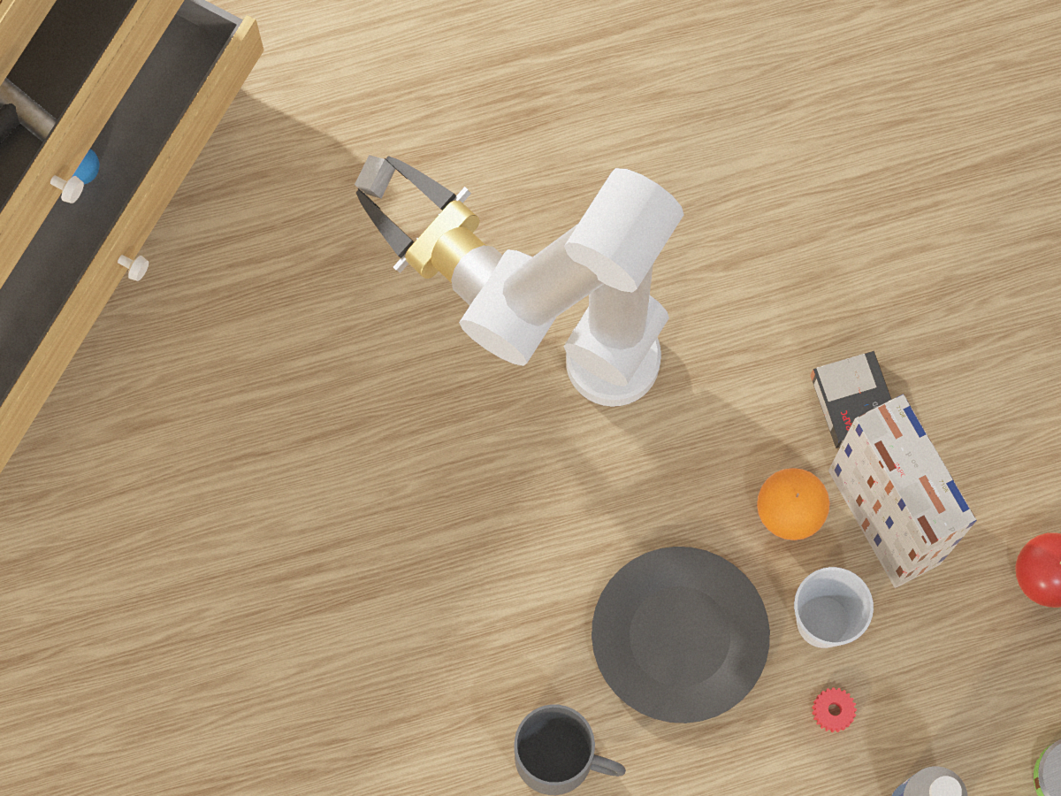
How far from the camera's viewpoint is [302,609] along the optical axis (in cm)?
263.2

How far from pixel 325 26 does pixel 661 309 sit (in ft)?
1.833

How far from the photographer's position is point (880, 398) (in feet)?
8.750

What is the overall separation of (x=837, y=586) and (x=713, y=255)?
1.348 ft

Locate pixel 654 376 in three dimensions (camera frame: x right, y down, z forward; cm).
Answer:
(13.7, -2.4, 267.0)

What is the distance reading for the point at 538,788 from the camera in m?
2.544

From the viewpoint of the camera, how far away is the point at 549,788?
2.517 metres

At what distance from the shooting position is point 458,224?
2.499m

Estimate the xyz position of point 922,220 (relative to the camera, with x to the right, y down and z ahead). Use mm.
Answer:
(446, -202, 2753)

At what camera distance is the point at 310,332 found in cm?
271.5

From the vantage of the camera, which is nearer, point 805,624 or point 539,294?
point 539,294

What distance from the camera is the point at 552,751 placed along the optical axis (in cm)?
258.8

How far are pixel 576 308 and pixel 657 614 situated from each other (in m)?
0.359

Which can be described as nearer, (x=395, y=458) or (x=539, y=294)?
(x=539, y=294)

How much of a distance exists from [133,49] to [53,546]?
0.565 metres

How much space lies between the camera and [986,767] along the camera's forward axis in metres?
2.589

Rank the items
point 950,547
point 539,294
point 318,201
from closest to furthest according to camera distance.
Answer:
1. point 539,294
2. point 950,547
3. point 318,201
